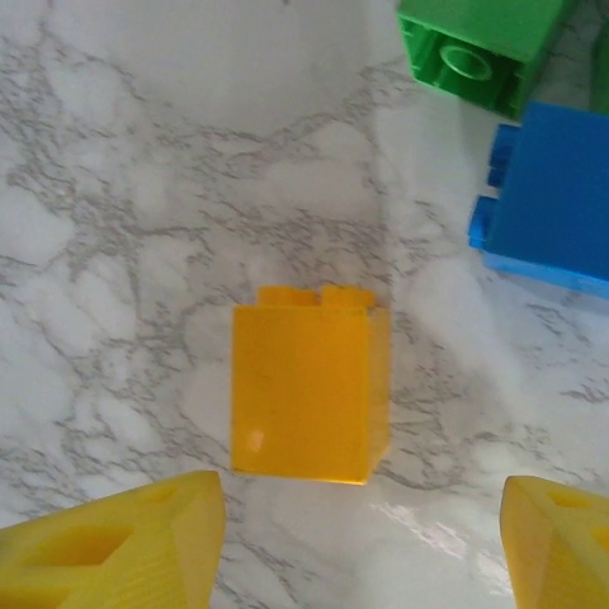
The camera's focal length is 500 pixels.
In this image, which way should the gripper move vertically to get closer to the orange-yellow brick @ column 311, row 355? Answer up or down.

up

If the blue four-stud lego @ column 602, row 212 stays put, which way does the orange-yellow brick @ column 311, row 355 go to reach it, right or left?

right

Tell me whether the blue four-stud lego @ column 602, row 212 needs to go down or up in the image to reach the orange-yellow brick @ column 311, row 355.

down

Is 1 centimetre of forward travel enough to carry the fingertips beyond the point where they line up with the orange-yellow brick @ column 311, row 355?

no

